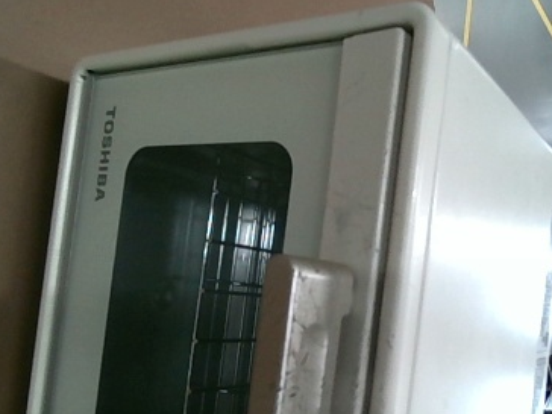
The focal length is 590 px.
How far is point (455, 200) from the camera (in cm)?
19.9
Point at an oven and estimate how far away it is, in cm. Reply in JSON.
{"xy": [349, 282], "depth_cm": 17.6}
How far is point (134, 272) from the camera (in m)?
0.253
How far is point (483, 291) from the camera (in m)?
0.229
